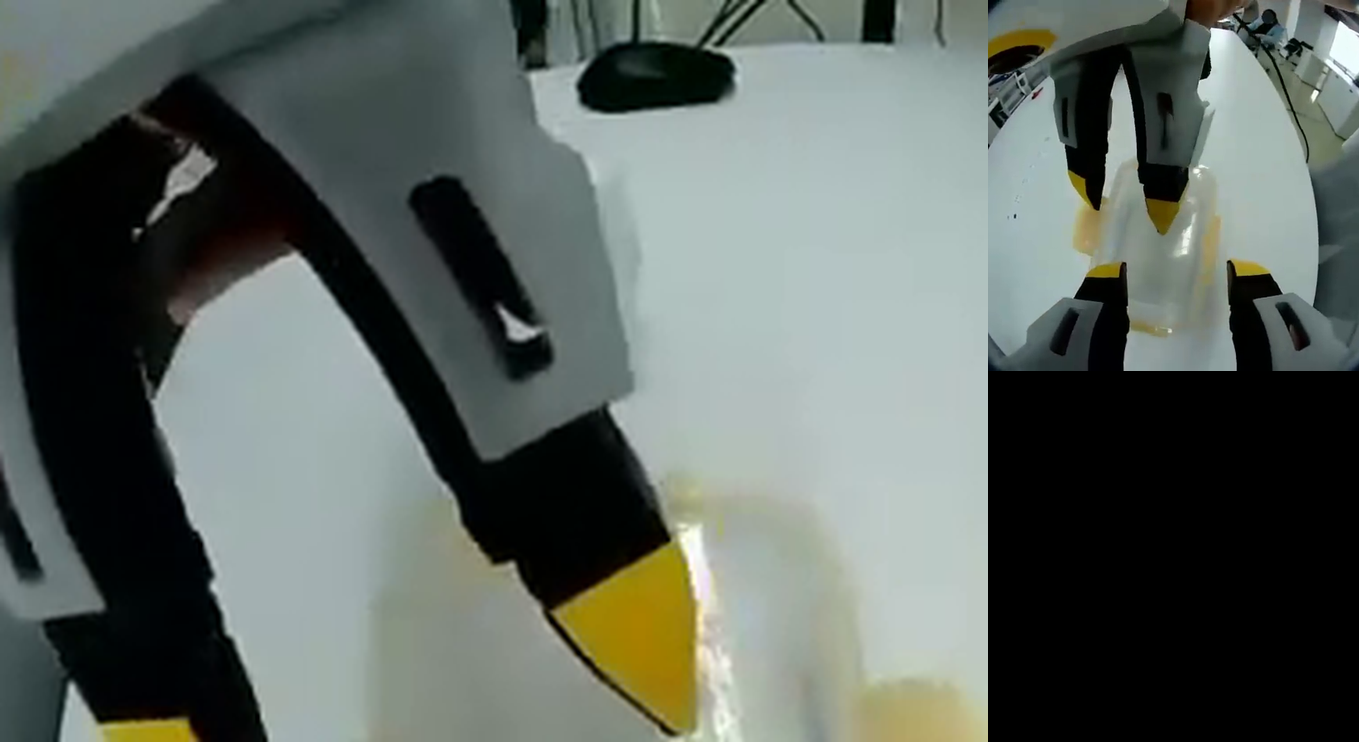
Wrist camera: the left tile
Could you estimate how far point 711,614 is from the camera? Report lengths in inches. 8.8
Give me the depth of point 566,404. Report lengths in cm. 9.5
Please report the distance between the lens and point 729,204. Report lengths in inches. 14.8
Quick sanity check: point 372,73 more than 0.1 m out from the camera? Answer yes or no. No.
